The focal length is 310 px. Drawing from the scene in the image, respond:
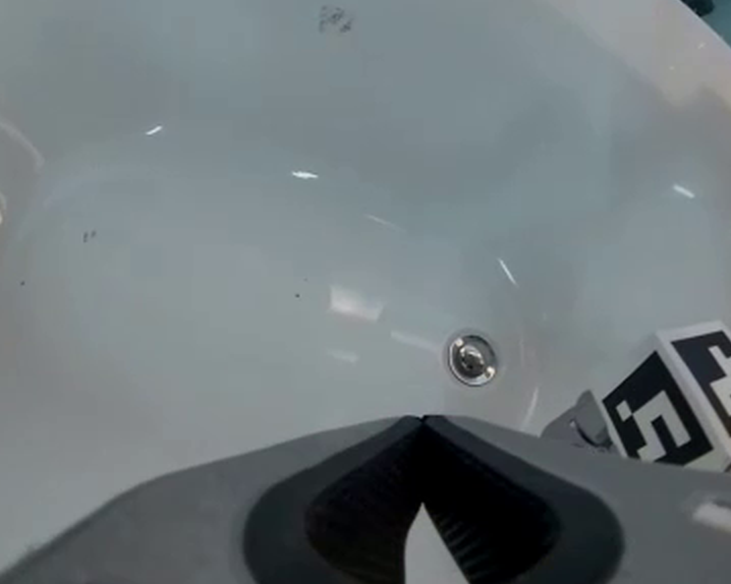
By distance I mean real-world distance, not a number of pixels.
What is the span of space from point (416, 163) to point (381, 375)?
26.9 cm

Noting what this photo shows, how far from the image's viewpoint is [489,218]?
363 mm

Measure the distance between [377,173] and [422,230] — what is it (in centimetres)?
9.1

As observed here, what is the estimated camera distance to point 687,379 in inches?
3.41

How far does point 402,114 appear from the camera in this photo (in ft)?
1.053

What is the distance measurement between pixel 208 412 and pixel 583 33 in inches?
24.00

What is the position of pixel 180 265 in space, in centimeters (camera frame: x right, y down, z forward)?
(-23.5, -3.0, 37.1)

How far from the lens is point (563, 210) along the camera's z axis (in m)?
0.331

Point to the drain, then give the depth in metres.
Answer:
[473, 357], 0.402 metres

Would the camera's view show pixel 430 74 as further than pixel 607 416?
Yes

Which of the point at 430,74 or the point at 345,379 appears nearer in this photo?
the point at 430,74

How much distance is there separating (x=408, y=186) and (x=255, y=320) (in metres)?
0.251

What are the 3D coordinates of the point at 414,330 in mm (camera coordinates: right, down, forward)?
(63, 51, 399)

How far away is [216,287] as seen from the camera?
377 mm

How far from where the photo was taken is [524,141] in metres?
0.305

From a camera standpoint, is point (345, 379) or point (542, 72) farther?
point (345, 379)

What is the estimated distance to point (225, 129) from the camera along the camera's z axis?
348mm

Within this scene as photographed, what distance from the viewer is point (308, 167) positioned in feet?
1.202
